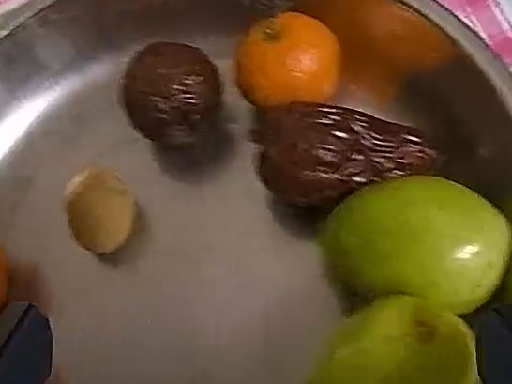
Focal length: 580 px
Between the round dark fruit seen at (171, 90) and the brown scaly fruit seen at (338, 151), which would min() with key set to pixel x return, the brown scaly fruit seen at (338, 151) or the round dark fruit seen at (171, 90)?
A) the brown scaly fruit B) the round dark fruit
B) the round dark fruit
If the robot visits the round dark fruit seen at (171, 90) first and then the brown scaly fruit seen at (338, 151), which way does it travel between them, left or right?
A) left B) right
B) right
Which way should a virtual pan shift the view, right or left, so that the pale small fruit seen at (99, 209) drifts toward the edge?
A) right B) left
A) right
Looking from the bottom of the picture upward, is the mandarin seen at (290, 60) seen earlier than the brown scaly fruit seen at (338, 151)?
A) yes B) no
B) no
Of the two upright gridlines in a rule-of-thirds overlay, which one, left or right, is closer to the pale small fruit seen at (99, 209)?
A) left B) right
A) left
